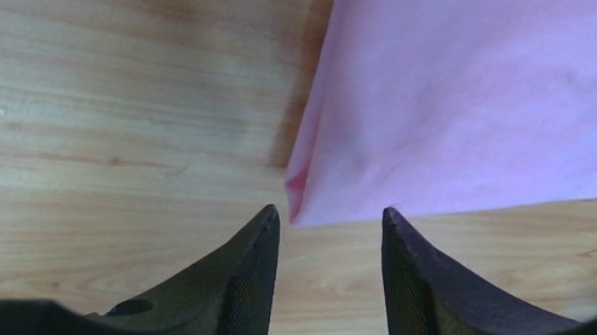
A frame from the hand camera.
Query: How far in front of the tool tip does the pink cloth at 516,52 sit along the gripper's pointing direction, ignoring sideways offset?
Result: 3.5 cm more.
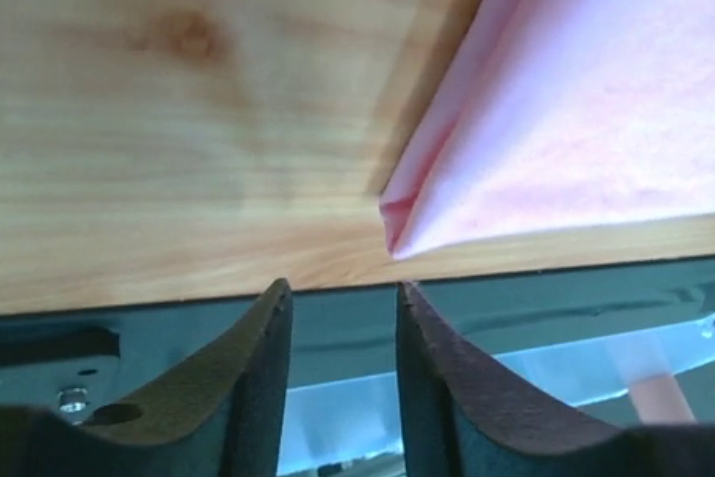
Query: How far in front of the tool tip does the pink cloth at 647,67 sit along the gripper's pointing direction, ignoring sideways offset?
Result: 2.8 cm more.
